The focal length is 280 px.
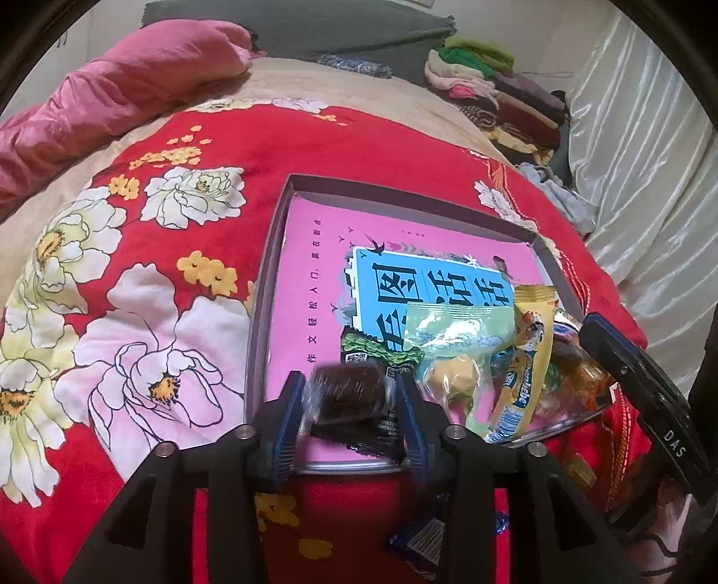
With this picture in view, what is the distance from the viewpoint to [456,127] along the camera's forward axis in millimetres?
682

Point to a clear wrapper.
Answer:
(350,395)

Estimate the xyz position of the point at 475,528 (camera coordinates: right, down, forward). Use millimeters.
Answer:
(27, 48, 42)

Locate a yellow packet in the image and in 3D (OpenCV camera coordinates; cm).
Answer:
(525,360), at (10.1, 3.1, 13.8)

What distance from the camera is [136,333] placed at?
0.149 metres

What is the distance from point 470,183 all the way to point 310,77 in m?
0.781

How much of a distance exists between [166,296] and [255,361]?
83 millimetres

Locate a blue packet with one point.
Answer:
(422, 544)

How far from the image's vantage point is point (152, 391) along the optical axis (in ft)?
0.414

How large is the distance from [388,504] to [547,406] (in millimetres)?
136

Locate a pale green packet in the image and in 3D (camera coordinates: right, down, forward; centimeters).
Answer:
(449,328), at (6.5, 1.4, 18.0)

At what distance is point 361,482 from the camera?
0.120m

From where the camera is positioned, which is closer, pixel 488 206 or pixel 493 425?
pixel 493 425

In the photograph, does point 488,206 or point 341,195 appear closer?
point 341,195

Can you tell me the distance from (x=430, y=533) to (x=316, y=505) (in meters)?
0.061

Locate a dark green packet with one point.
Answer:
(364, 351)

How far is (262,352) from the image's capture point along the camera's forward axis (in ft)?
0.480

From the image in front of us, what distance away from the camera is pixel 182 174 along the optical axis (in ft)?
0.687

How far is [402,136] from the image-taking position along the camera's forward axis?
43.5 centimetres

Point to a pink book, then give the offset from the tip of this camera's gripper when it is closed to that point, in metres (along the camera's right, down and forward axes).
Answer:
(310,252), offset (-0.033, -0.077, 0.078)

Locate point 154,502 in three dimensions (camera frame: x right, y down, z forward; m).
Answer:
(-0.050, 0.049, 0.043)

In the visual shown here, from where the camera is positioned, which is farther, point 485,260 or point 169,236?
point 485,260

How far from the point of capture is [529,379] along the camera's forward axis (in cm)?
13.3
